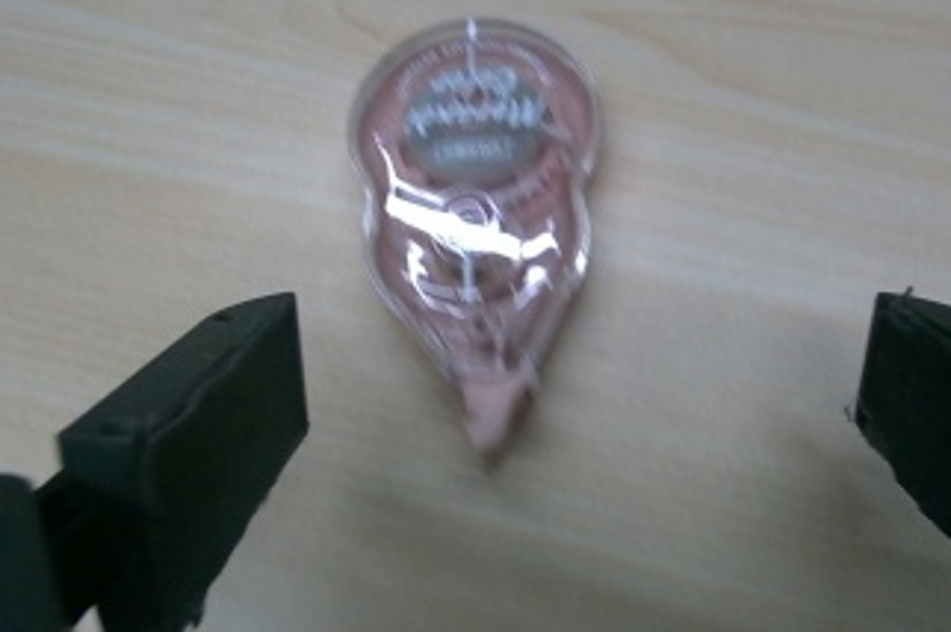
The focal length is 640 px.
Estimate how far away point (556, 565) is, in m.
0.101
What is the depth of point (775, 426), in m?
0.109
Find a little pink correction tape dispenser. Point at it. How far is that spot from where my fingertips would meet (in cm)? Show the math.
Where the fingertips would meet: pixel (575, 314), depth ≈ 11.2 cm
Little pink correction tape dispenser: pixel (476, 113), depth ≈ 12.4 cm
Forward = object depth - fingertip depth = 12.4 - 11.2 = 1.2 cm
Right of the fingertips ≈ -1.8 cm
Down from the fingertips ≈ -3.8 cm
Straight-line distance = sqrt(forward^2 + right^2 + down^2) = sqrt(1.2^2 + (-1.8)^2 + (-3.8)^2) = 4.4 cm
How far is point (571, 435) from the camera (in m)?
0.110
